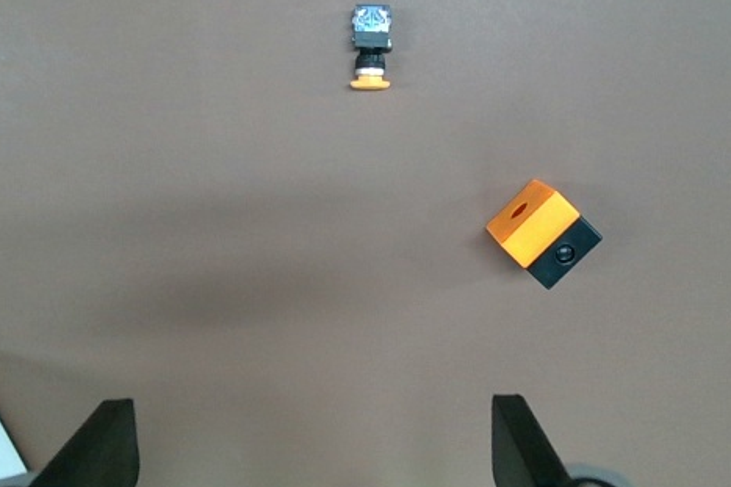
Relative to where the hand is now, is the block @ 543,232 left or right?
Right

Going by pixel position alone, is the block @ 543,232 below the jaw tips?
No

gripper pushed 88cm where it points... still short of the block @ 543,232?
No

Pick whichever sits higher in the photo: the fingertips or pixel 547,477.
The fingertips

